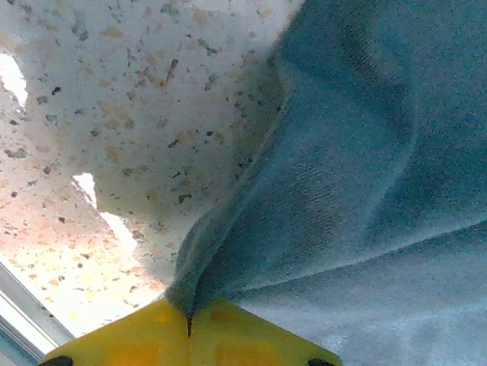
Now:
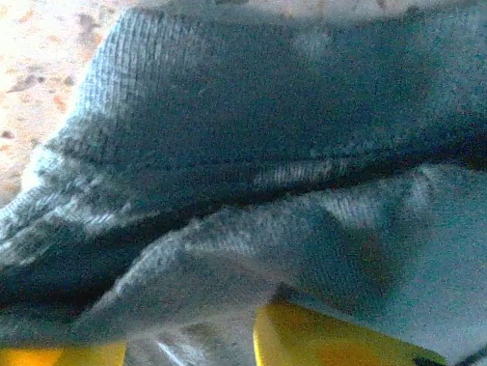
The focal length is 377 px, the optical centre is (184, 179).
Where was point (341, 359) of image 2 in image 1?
on the gripper
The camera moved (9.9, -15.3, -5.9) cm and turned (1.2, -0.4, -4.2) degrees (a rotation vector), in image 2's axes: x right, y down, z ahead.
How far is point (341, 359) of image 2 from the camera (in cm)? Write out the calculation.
Match in image 1: it moves with the camera, so can't triangulate
Estimated depth ≈ 6.4 cm
